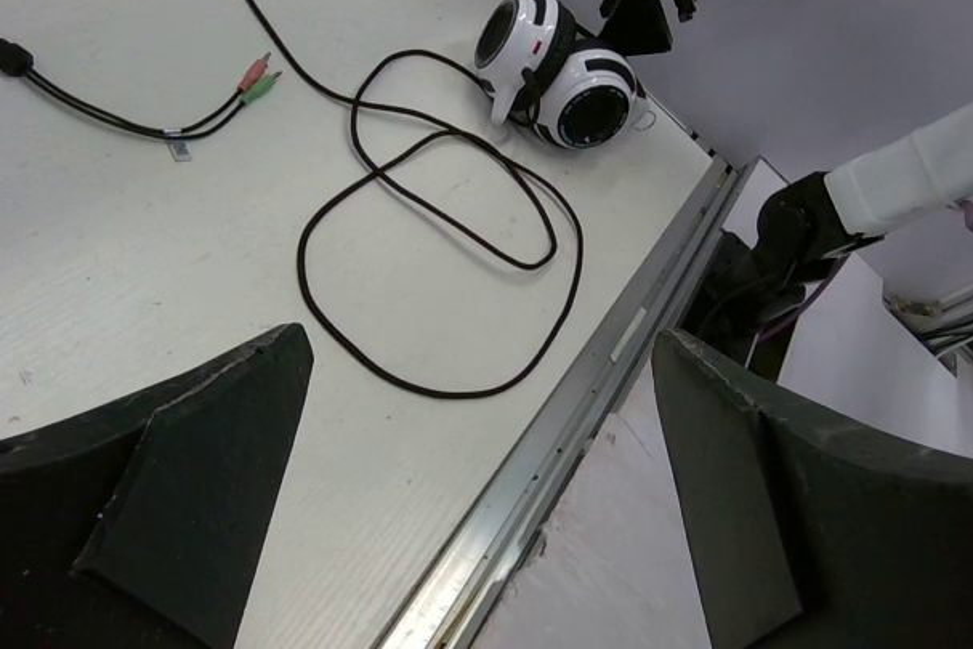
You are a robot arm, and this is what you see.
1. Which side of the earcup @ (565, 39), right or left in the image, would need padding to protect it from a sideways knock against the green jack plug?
left
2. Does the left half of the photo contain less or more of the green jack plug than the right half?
more
